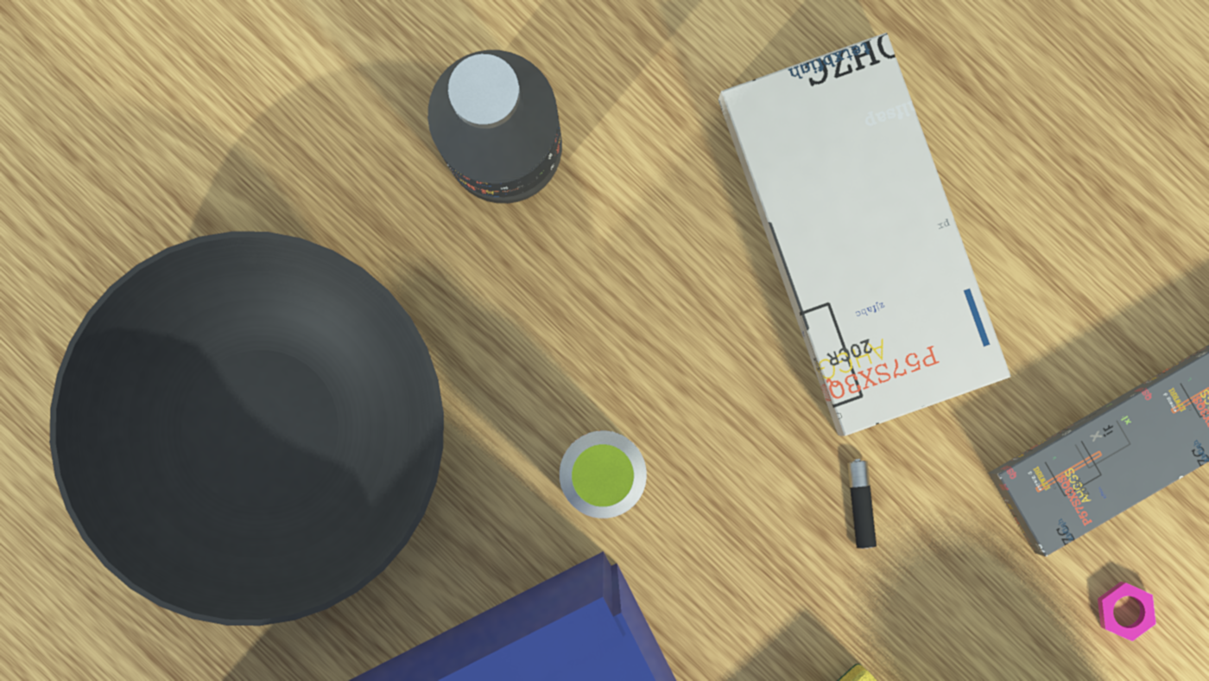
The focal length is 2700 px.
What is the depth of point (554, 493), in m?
1.38
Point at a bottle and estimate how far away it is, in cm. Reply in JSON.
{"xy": [496, 125], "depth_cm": 116.5}
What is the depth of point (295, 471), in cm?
137.3
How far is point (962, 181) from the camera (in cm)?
138.1
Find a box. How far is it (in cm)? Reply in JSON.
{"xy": [863, 235], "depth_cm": 134.2}
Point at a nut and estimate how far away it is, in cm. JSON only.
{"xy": [1142, 620], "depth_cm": 136.1}
